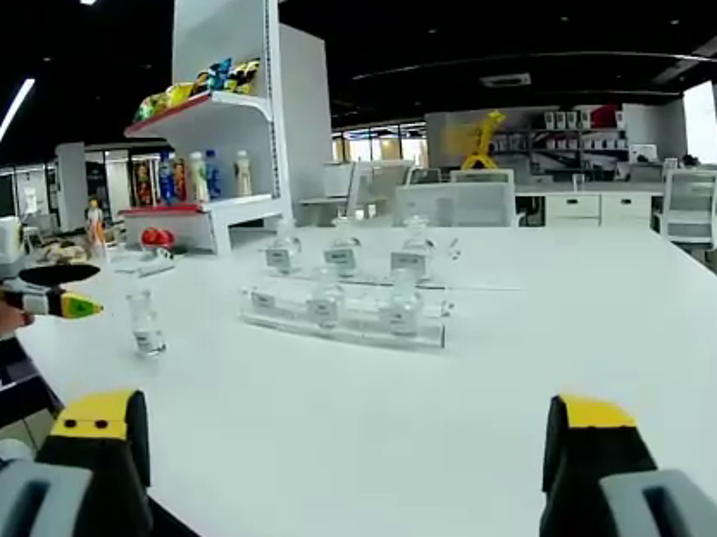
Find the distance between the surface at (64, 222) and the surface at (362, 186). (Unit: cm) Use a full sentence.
In the real scene, the surface at (64, 222) and the surface at (362, 186) are separated by 719.7 centimeters, point to point.

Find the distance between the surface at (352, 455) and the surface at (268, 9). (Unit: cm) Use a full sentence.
In the real scene, the surface at (352, 455) and the surface at (268, 9) are separated by 153.2 centimeters, point to point.

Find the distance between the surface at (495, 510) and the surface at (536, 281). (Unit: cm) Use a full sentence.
In the real scene, the surface at (495, 510) and the surface at (536, 281) are separated by 53.2 centimeters, point to point.

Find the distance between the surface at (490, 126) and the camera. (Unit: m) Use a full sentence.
The surface at (490, 126) is at a depth of 2.472 meters.

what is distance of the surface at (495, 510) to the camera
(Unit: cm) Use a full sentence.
The distance from the camera to the surface at (495, 510) is 20.6 centimeters.

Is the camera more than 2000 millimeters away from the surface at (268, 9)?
No

